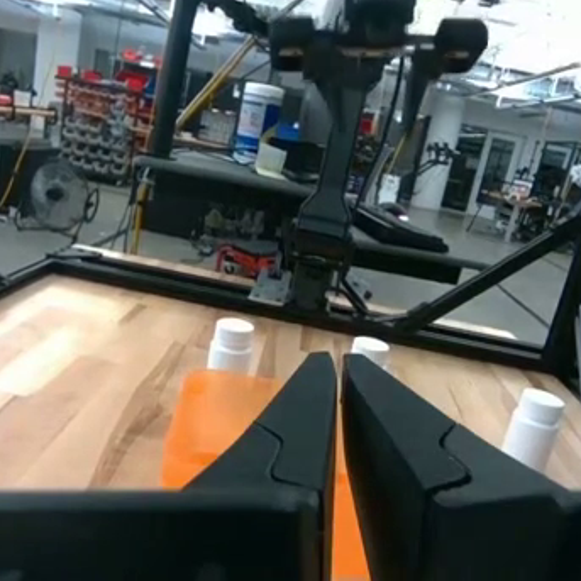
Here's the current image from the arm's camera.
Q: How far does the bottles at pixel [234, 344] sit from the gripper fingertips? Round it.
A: 15 in
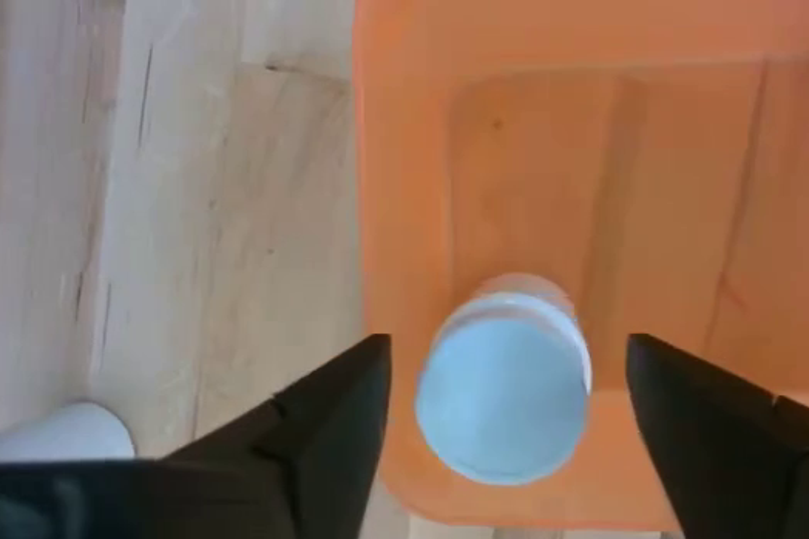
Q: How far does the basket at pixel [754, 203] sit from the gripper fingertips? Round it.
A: 4 in
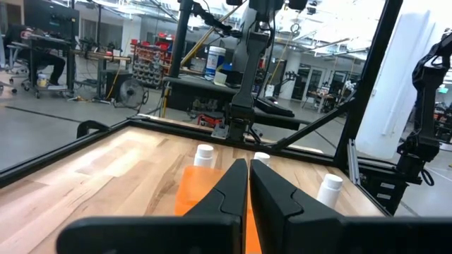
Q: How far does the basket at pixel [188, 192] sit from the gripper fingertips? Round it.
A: 11 in
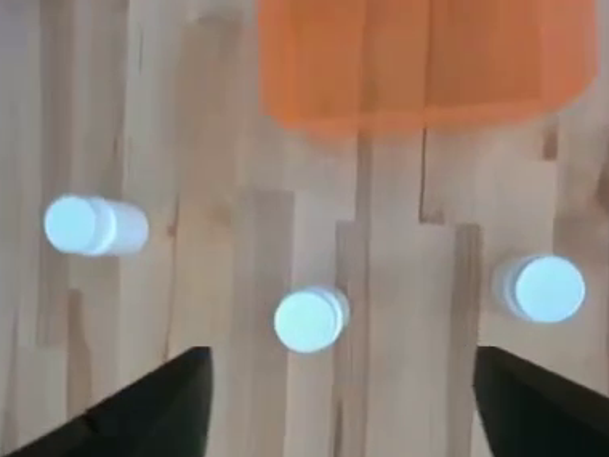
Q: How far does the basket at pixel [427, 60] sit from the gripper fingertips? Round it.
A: 12 in
